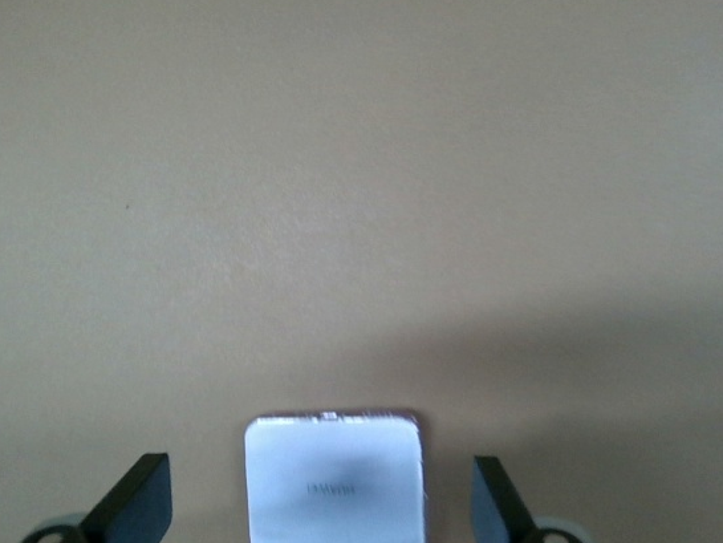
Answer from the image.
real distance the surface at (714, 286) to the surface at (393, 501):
160 millimeters
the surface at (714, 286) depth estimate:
212 millimeters
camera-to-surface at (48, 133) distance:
247 millimeters
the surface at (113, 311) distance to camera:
240 millimeters
